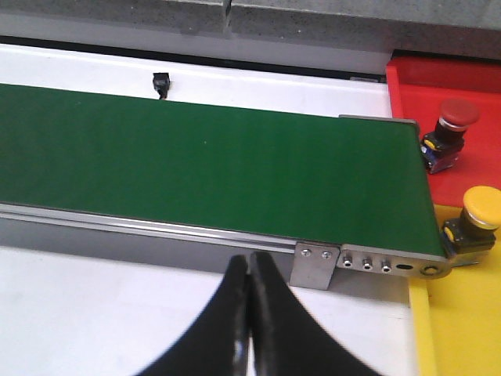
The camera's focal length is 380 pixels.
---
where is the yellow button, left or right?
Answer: right
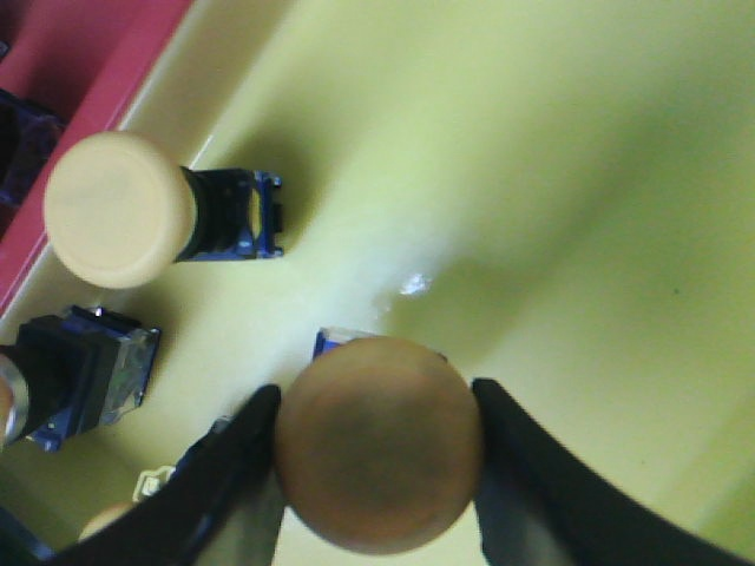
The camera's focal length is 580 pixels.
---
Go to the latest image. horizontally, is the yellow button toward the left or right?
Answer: left
